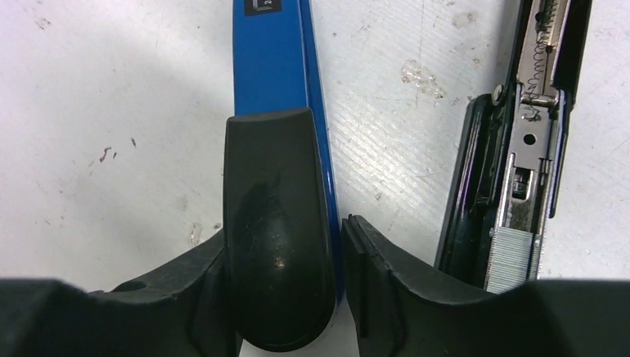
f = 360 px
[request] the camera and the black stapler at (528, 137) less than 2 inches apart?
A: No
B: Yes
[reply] A
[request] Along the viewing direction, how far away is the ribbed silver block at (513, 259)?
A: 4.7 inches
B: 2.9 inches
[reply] A
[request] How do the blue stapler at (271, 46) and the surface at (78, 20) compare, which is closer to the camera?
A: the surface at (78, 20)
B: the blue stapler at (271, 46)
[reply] B
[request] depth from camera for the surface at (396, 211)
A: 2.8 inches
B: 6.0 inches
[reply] B
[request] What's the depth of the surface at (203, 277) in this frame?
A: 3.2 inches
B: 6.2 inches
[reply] A
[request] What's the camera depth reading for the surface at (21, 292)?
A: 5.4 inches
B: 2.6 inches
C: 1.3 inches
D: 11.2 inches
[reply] C
